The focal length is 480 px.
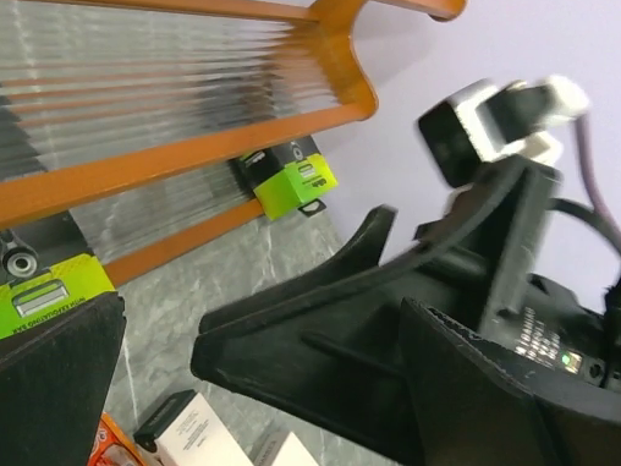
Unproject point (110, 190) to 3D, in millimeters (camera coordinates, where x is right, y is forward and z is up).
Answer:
(-111, 260, 24)

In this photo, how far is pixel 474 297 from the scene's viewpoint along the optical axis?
0.499 feet

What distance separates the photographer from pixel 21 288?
0.280m

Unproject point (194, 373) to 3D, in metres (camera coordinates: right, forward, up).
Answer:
(-0.035, 0.141, -0.042)

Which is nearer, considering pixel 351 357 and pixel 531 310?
pixel 351 357

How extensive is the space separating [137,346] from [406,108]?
474 millimetres

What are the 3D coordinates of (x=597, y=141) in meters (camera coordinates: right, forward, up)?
(0.338, 0.589, 0.108)

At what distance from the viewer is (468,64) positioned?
62.2 centimetres

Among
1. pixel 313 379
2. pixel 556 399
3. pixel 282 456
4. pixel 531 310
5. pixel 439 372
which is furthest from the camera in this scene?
pixel 282 456

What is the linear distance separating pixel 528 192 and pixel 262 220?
0.477 m

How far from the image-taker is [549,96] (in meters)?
0.213

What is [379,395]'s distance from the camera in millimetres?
146

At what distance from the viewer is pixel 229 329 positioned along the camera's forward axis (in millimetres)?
144

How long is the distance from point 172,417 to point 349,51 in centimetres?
44.1

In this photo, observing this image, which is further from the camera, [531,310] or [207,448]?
[207,448]

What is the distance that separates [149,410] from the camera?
395 mm

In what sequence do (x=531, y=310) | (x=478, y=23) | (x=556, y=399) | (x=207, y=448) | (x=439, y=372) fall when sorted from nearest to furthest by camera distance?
(x=556, y=399)
(x=439, y=372)
(x=531, y=310)
(x=207, y=448)
(x=478, y=23)

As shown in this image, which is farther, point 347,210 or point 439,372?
point 347,210

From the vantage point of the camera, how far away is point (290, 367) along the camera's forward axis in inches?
5.70

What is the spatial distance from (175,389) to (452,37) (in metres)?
0.530

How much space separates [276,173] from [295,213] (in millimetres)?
125

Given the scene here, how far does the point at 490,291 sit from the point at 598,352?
85mm

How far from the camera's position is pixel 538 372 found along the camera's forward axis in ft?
0.298
